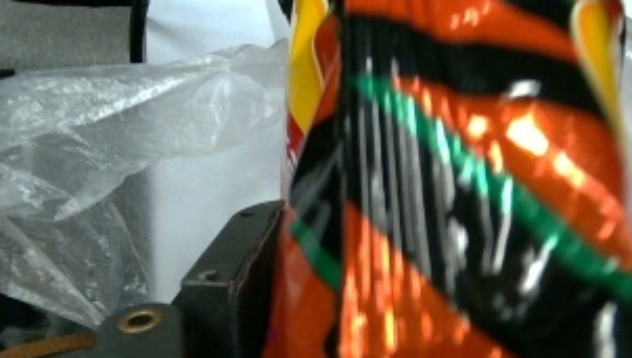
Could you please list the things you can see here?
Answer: shiny patterned packet, clear plastic, dark gripper-like part, white surface
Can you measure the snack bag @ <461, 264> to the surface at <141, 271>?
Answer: 20.6 centimetres.
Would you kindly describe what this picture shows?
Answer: A shiny, colourful foil packet stands close to the camera beside a dark mechanical part, with crumpled clear plastic and a white surface behind them.
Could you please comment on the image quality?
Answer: The image is somewhat soft and grainy, with bright reflections on the shiny surfaces.
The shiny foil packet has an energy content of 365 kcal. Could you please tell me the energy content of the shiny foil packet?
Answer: The energy content of the shiny foil packet is 365 kcal.
